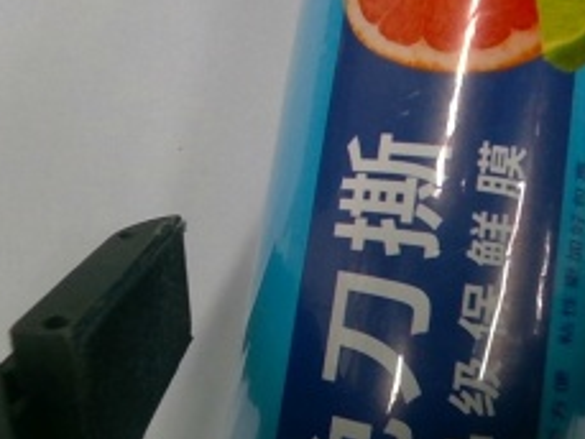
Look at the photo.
What's the depth to pixel (126, 243)?
[a] 21mm
[b] 54mm
[c] 86mm
[d] 33mm
Answer: [c] 86mm
What's the range from the camera to pixel (392, 396)?
[a] 66mm
[b] 39mm
Answer: [a] 66mm
Which sits further from the lens, pixel (19, 42) or pixel (489, 327)?
[a] pixel (489, 327)
[b] pixel (19, 42)
Answer: [b] pixel (19, 42)
I'd like to know the distance between pixel (392, 396) and pixel (532, 307).
[a] 41mm
[b] 20mm
Answer: [b] 20mm
How far from the camera would you say pixel (532, 307) is?
[a] 66mm
[b] 28mm
[c] 43mm
[d] 18mm
Answer: [a] 66mm
distance camera pixel (504, 197)
[a] 31mm
[b] 67mm
Answer: [b] 67mm
How long would a straight line from pixel (19, 42) to pixel (126, 243) be?
[a] 86mm
[b] 156mm
[c] 47mm
Answer: [a] 86mm
How far from the camera would you say pixel (356, 52) is?
[a] 121mm
[b] 28mm
[c] 75mm
[d] 46mm
Answer: [c] 75mm
